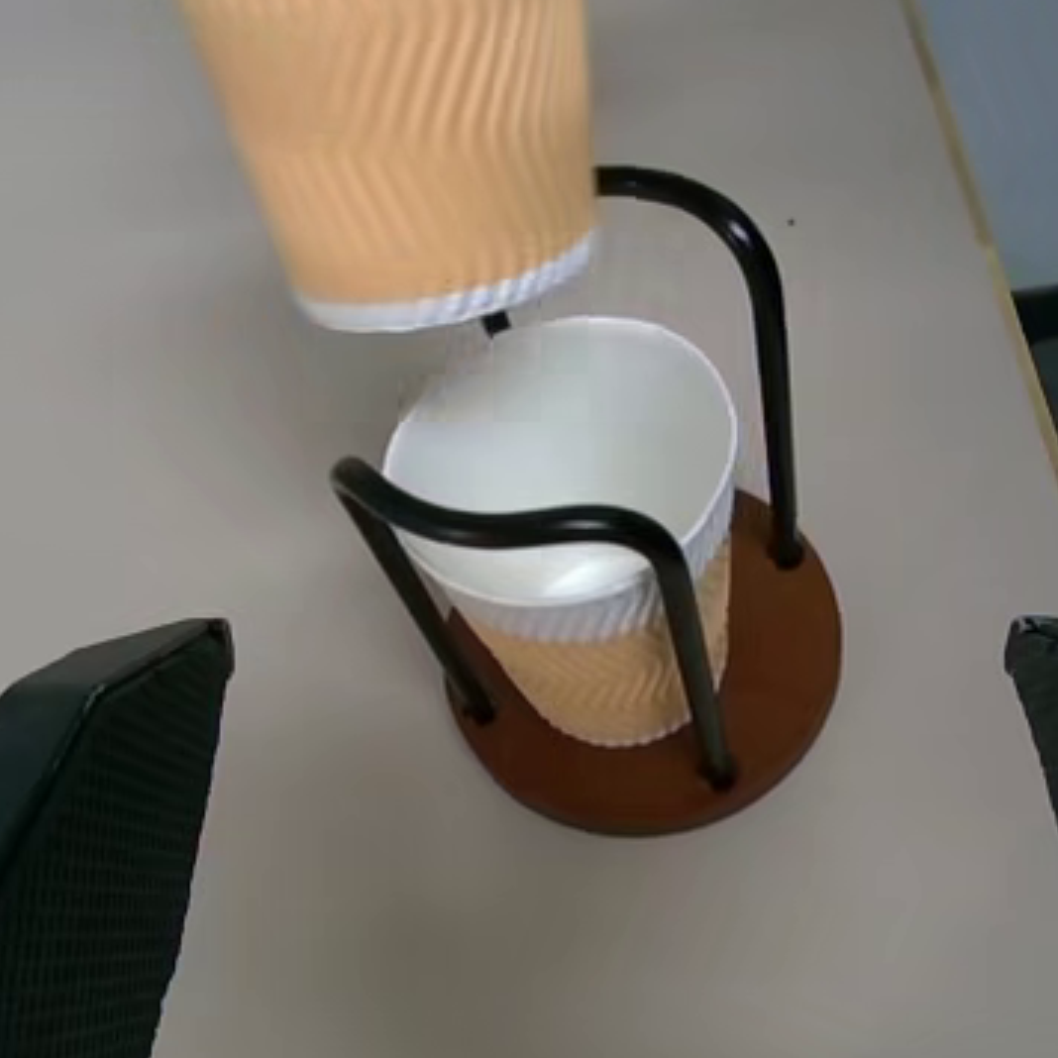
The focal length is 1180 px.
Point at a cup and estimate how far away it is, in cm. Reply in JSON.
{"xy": [384, 1], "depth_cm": 15.5}
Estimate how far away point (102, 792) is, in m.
0.075
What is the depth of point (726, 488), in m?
0.215
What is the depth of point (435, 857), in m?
0.291
